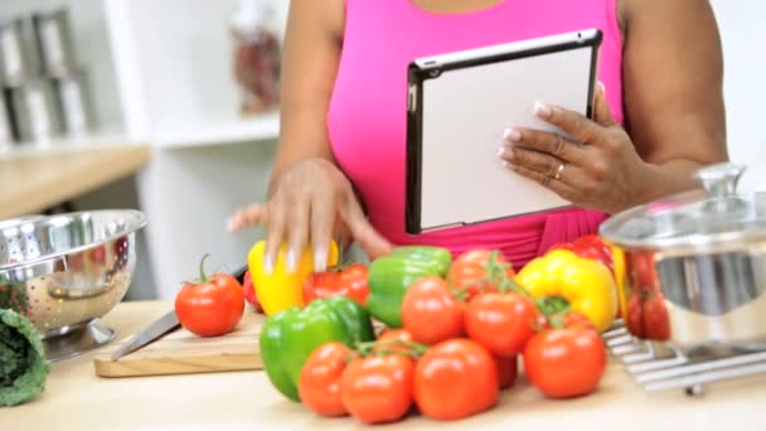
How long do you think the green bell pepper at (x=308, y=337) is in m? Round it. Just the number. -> 0.1
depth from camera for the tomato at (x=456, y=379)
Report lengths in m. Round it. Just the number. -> 1.4
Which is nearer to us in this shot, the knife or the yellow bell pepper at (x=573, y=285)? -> yellow bell pepper
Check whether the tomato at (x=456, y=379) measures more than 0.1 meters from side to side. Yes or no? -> no
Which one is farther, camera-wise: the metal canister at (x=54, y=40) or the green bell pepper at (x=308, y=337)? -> metal canister
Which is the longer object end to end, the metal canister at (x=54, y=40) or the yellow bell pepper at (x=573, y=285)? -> metal canister
